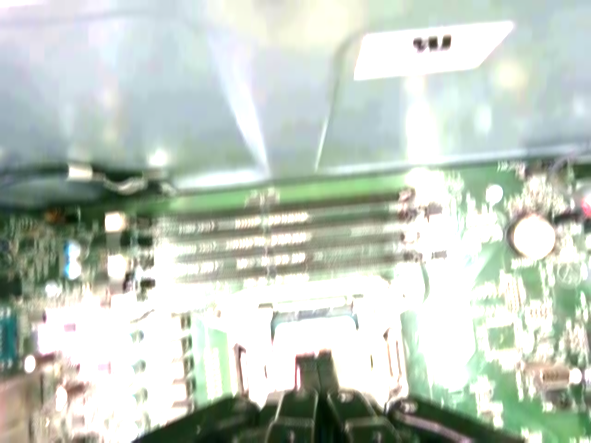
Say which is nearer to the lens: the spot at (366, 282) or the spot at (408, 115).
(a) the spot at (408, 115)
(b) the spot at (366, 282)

a

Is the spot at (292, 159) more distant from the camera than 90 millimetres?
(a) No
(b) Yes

b

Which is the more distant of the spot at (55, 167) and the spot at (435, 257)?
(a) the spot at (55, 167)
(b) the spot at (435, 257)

b

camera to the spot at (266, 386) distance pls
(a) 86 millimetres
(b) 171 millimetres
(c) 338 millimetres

b

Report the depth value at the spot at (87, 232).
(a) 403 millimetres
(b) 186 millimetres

b

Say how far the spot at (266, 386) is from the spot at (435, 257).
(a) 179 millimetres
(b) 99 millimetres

b

